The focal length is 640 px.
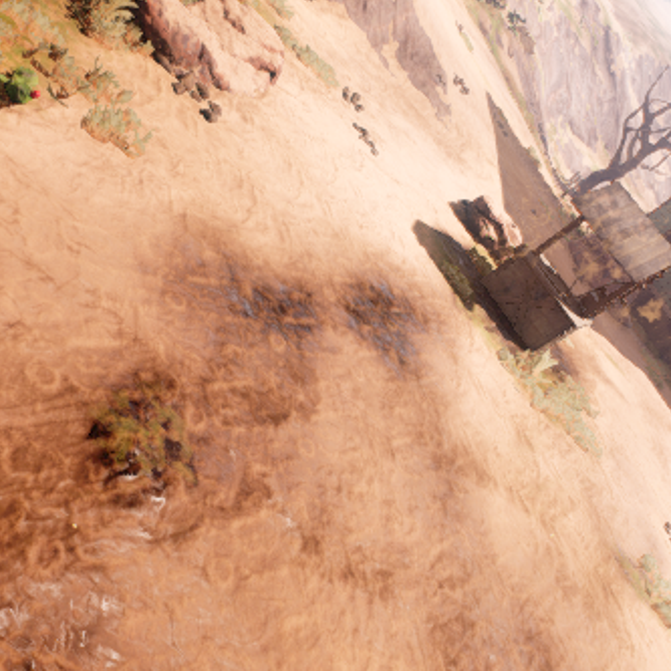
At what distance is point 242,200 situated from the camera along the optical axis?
6277 millimetres

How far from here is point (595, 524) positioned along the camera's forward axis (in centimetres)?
783

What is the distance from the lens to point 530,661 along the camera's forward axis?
5.02 m

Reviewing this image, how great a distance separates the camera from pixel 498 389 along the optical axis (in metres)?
8.45

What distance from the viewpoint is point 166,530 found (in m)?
3.24

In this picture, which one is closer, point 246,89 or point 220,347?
point 220,347

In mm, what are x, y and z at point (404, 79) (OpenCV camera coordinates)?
(1525, -5992, 16075)

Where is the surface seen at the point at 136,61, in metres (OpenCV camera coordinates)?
(-1.99, -2.67, 6.40)

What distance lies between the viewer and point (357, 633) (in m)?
3.84

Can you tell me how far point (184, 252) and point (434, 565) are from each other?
308 cm

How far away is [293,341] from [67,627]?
3.16 meters

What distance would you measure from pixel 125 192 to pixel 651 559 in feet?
24.7

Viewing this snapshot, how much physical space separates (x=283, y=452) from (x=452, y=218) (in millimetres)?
8689

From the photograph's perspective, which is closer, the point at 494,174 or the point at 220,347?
the point at 220,347

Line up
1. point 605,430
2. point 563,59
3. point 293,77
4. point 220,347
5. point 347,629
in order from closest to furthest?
1. point 347,629
2. point 220,347
3. point 293,77
4. point 605,430
5. point 563,59

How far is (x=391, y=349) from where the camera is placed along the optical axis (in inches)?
264

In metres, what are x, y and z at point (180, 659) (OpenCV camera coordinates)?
(-0.73, 1.52, 2.85)

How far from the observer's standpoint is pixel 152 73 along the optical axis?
21.4ft

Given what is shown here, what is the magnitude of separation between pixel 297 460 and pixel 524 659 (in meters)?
2.47

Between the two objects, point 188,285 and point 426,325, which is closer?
point 188,285

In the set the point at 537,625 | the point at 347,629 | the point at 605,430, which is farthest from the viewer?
the point at 605,430

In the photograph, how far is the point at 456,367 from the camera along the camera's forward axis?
7.81 m

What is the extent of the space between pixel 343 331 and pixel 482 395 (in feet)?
8.15
